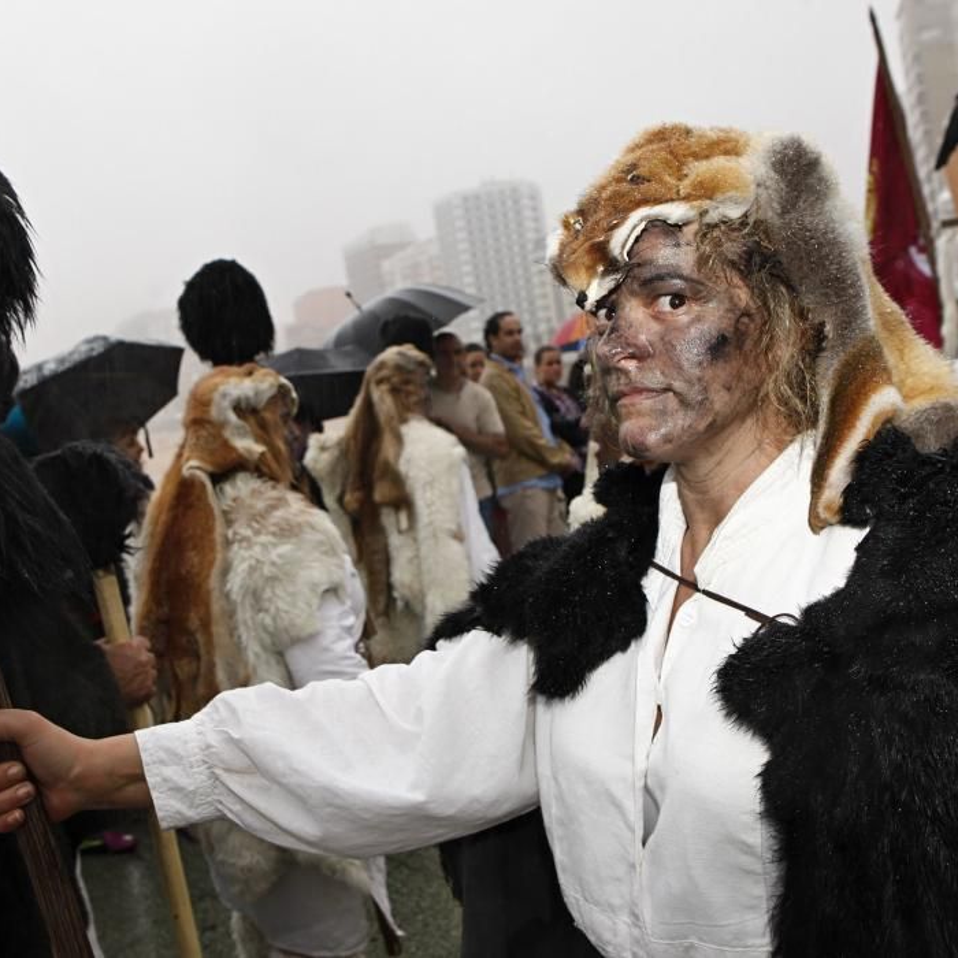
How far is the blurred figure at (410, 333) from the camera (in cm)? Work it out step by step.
Endpoints: (380, 336), (433, 336)
Physical size ~ 27.9 cm
Apparent size = 433 - 380 = 53 px
Focal length ~ 1110 px
Distance = focal length * physical size / apparent size = 1110 * 27.9 / 53 = 584.3 cm
